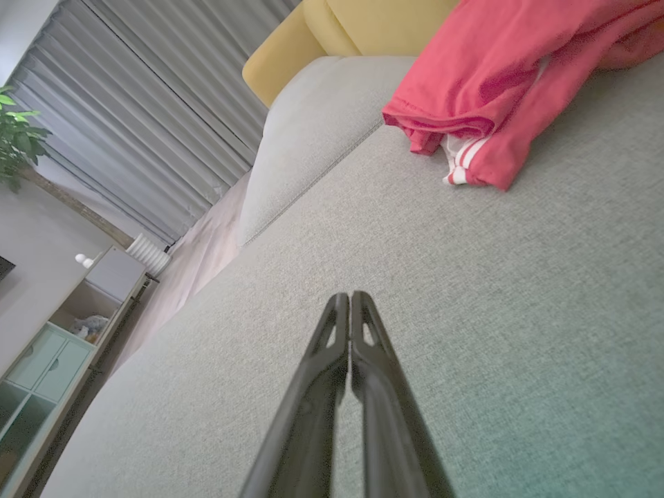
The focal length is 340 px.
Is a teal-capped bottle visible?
no
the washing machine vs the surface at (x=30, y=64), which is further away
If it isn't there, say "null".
null
